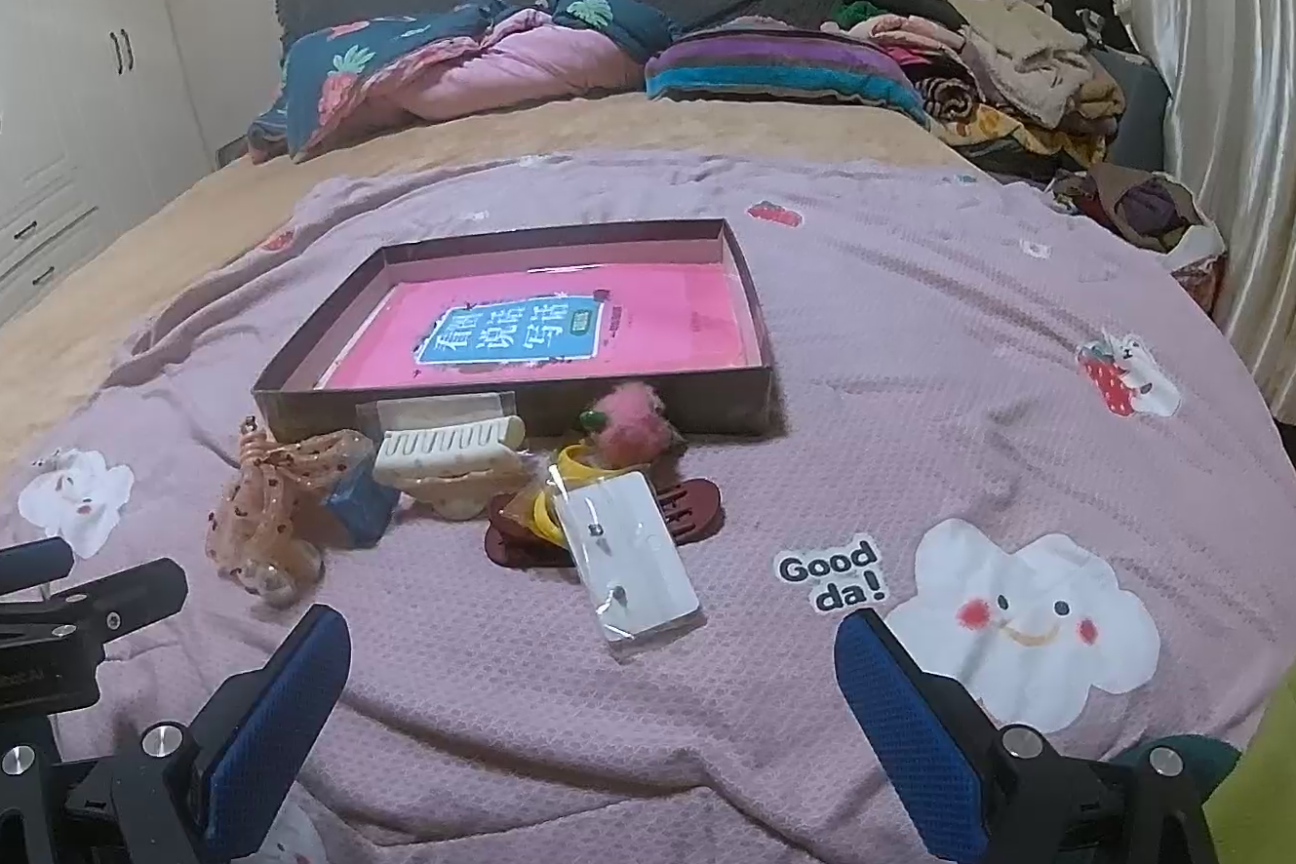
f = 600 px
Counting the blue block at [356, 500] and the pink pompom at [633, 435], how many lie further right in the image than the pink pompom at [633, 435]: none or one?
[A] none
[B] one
A
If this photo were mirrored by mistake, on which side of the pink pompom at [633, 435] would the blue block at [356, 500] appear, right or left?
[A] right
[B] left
A
